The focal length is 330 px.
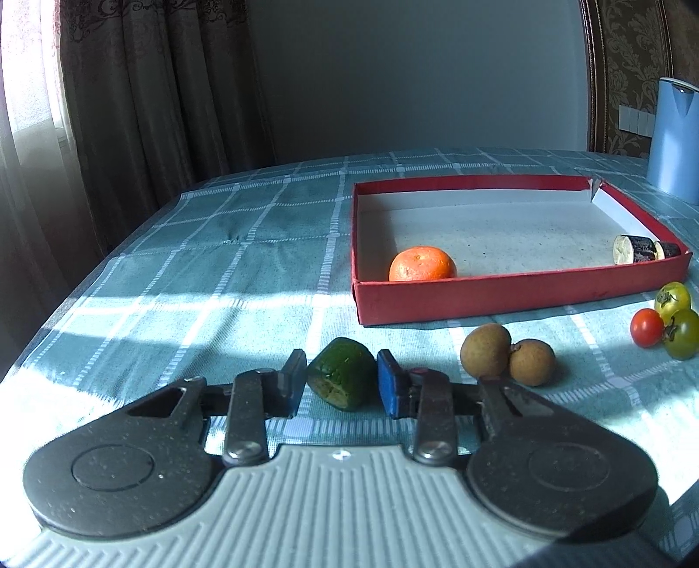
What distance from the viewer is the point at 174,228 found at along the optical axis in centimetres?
41.4

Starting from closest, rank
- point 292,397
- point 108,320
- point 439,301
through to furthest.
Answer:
point 292,397 → point 439,301 → point 108,320

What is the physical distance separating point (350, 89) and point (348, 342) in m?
1.192

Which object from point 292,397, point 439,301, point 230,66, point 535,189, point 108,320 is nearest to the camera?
point 292,397

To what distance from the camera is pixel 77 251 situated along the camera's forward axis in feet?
1.895

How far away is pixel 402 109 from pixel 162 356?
3.814 ft

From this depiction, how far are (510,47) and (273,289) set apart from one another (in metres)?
1.171

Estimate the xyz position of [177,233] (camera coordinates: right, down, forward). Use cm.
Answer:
(-21.6, -5.8, 39.0)

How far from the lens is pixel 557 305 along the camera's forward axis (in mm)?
191

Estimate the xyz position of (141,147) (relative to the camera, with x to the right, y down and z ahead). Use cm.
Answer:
(-52.5, -34.1, 69.1)

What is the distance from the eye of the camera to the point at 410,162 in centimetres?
53.4

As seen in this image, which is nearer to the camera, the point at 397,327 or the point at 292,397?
the point at 292,397

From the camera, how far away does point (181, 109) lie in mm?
803

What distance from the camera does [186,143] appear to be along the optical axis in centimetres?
83.5

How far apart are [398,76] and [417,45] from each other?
0.475 ft

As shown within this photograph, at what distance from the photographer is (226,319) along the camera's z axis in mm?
228

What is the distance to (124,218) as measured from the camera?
73.7 centimetres

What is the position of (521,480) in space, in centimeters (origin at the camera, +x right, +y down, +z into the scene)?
(3.6, 4.0, 4.8)

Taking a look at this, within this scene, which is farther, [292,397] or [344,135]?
[344,135]

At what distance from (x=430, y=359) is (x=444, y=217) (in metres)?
0.185

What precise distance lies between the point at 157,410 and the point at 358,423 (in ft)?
0.322

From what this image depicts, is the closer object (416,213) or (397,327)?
(397,327)

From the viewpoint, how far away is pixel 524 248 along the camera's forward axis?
257 millimetres
